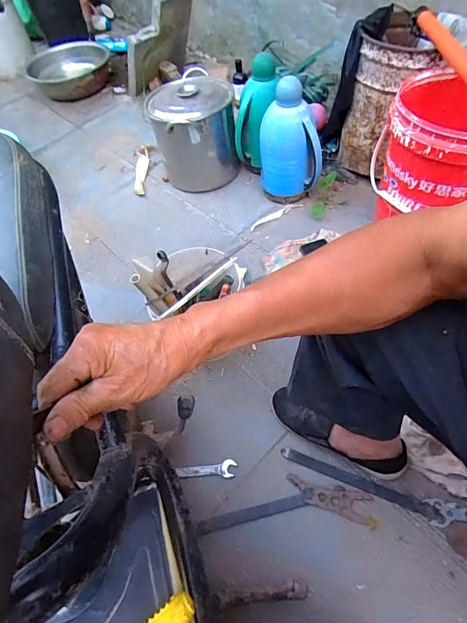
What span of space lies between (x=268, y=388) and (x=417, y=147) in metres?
0.596

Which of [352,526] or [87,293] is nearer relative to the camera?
[352,526]

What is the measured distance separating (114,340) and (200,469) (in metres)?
0.563

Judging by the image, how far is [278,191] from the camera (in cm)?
113.5

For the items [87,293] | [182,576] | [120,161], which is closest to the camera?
[182,576]

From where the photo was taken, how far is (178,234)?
113.0cm

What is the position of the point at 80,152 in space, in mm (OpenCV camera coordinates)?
(-623, -650, 1490)

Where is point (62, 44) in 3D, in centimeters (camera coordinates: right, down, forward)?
(-76.3, -119.7, 162.3)

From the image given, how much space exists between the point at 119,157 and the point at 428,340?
1.432 metres

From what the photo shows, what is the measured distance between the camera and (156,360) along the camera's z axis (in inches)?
10.72

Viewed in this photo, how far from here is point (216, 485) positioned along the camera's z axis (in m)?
0.731

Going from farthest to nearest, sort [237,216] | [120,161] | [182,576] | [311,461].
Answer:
[120,161] > [237,216] > [311,461] > [182,576]

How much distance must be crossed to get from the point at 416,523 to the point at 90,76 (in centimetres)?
210.4

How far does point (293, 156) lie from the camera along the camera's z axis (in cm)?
101.5

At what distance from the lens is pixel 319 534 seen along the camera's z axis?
67.6 centimetres

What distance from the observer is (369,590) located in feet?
2.061

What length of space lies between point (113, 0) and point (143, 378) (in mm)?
2641

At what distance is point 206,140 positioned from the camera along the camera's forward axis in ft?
3.670

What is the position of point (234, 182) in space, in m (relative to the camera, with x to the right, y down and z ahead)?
(0.002, -0.453, 1.276)

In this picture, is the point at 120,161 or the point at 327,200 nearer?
the point at 327,200

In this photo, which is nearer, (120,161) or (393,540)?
(393,540)

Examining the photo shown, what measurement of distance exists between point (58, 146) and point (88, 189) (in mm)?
329

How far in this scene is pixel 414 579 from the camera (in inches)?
24.75
